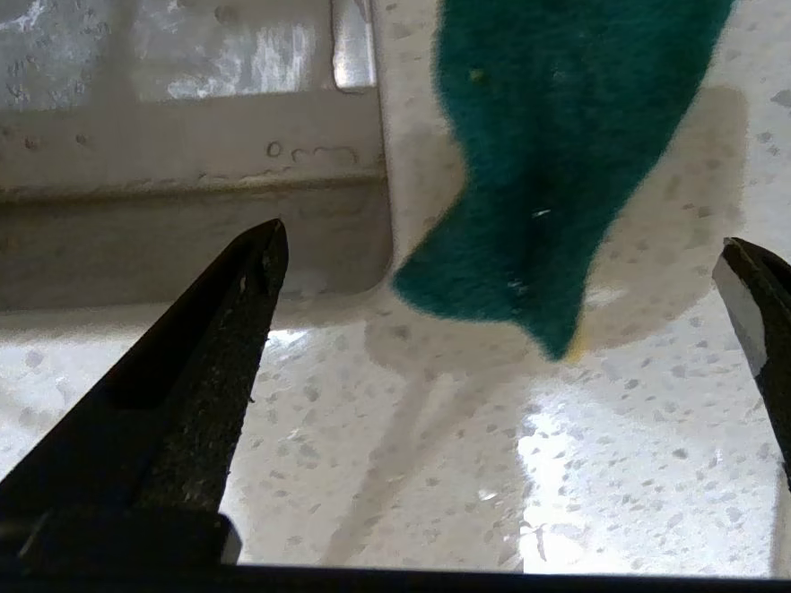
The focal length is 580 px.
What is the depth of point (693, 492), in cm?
15.9
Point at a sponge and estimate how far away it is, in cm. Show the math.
Pixel: (579, 31)
Opposite edges: (437, 66), (659, 158)
Size in the image = sqrt((659 - 437)**2 + (158 - 66)**2) = 240 px
True size ~ 5.5 cm
Depth = focal length * true size / size in the image = 580 * 5.5 / 240 = 13.3 cm
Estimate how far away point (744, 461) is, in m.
0.157
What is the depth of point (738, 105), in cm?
13.4
